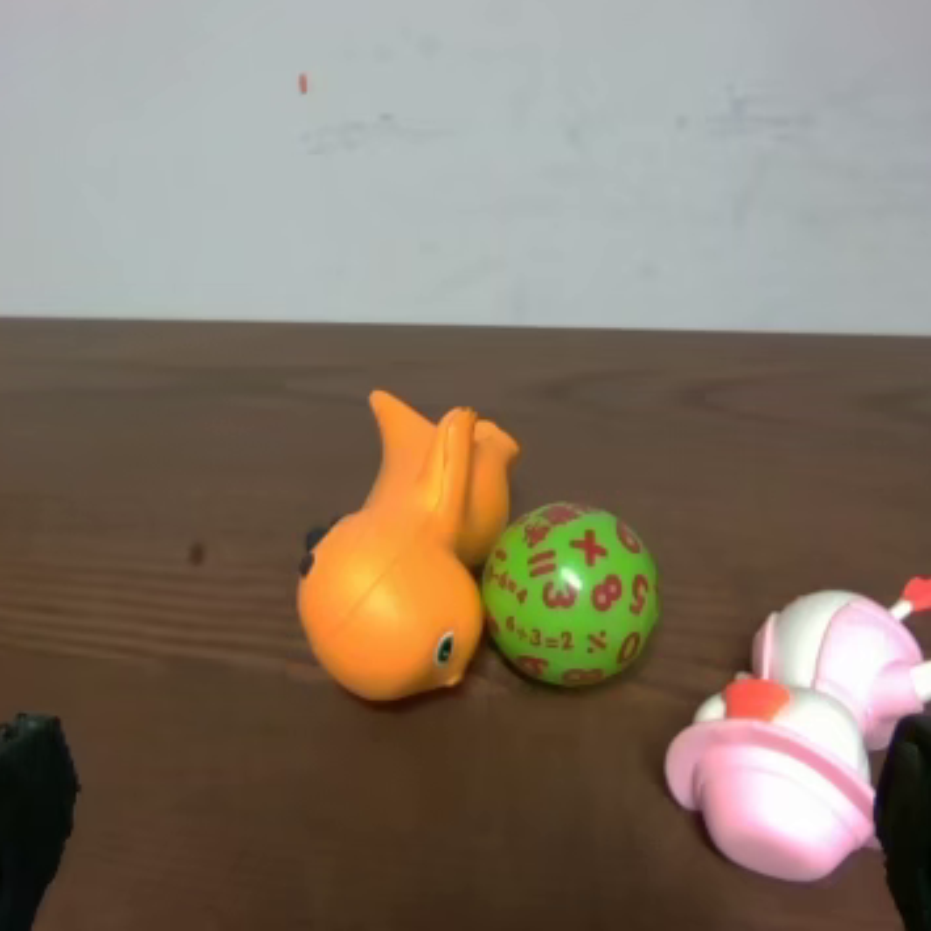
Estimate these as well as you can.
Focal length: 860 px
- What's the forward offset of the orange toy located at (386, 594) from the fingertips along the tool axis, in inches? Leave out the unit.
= 6.8
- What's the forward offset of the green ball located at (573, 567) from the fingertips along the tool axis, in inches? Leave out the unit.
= 7.0
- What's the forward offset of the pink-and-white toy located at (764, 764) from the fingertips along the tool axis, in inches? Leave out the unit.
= 4.4
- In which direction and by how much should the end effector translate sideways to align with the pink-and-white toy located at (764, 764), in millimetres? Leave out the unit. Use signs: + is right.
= +88
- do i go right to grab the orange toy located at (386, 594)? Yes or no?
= No
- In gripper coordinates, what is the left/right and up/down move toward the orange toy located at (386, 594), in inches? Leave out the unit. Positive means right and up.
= -1.0, -3.9
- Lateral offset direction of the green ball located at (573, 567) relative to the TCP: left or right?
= right
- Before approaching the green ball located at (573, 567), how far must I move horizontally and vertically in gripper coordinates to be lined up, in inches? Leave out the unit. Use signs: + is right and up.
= +1.5, -3.6
